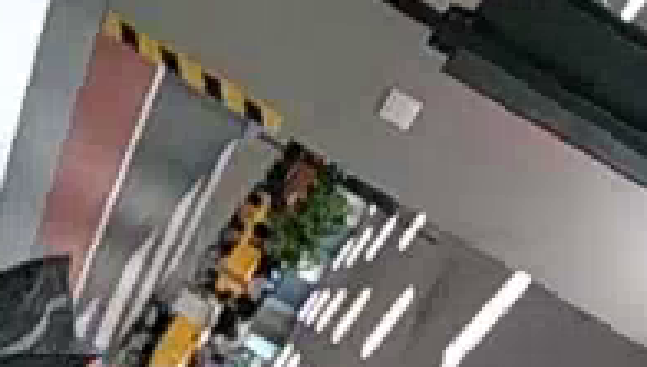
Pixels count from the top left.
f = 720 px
How far back from the lens is pixel <305, 94> (m)? Reply in plain English.
=> The scene depth at pixel <305, 94> is 2.69 m.
What is the distance between the camera and pixel <100, 147> (m)? Reply in plain English.
=> From the viewpoint of this photo, pixel <100, 147> is 3.52 m away.
Could you check which is nearer to the camera, pixel <153, 233> or pixel <589, 328>? Reply in plain English.
=> Out of pixel <153, 233> and pixel <589, 328>, closest to the camera is pixel <589, 328>.
How far does pixel <493, 269> lie from the point of view of this shot (m)? Reply in plain English.
=> From the lens, pixel <493, 269> is about 5.94 m away.
Where along the depth axis is pixel <552, 302>, counting from the camera (m)? Reply in plain English.
=> Looking through the camera, pixel <552, 302> is about 4.44 m away.
Can you tell how far pixel <645, 133> is from the camera (m)? Reply in plain English.
=> The distance from the camera to pixel <645, 133> is 1.64 m.
Determine the distance from pixel <589, 328> to pixel <645, 133>. In m, please. Reply in plain English.
=> Taking depth into account, pixel <589, 328> and pixel <645, 133> are 2.43 m apart.
Estimate the real-world distance between pixel <305, 94> and pixel <493, 269>. In m, please. Reply in plain English.
=> Between pixel <305, 94> and pixel <493, 269>, the distance is 3.73 m.
